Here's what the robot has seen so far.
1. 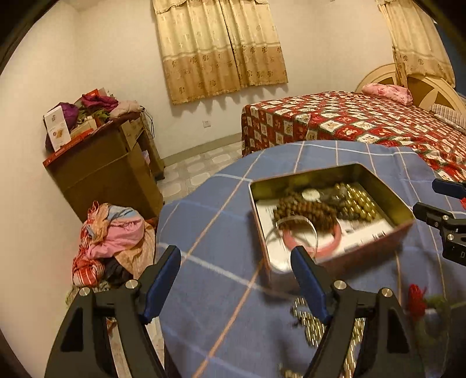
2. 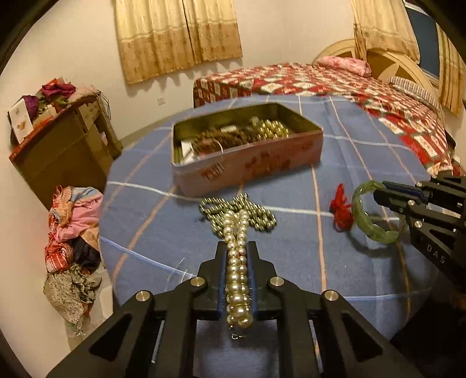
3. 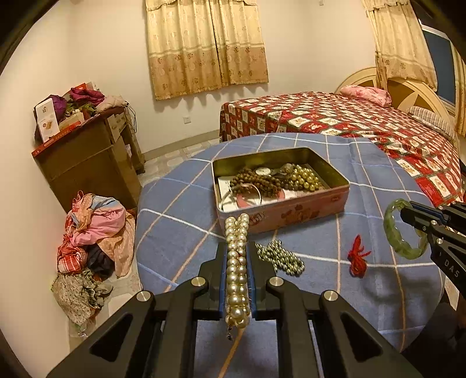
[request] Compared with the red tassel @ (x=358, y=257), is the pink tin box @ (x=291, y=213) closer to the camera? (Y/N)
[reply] N
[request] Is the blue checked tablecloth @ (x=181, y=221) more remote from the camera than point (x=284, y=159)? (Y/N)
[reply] N
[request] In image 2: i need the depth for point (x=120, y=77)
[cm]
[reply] About 135.3 cm
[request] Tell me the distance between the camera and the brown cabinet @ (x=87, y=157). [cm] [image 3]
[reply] About 80.0 cm
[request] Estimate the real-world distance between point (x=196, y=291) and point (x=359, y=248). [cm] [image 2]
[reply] About 15.3 cm
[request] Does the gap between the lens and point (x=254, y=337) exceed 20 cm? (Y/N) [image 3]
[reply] N
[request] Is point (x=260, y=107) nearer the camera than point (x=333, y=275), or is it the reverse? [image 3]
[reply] Point (x=333, y=275)
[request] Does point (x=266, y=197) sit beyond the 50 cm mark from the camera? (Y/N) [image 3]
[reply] N
